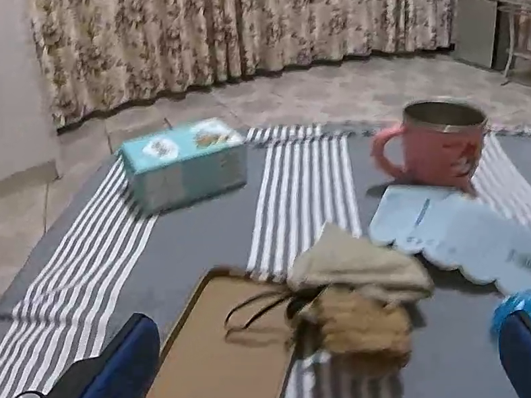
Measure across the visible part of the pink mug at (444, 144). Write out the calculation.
True span ~ 9.2 cm
Edge pixels: (378, 133), (481, 150)
Span in pixels = sqrt((481 - 378)**2 + (150 - 133)**2) = 104 px
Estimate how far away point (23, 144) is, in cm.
133.1
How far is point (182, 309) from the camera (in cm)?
24.3
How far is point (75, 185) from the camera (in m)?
1.393
